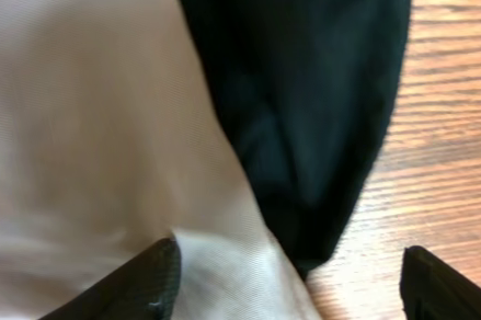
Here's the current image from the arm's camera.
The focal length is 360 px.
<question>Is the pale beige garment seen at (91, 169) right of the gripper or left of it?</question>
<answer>Left</answer>
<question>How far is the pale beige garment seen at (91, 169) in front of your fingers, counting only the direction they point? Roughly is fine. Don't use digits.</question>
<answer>Four centimetres</answer>
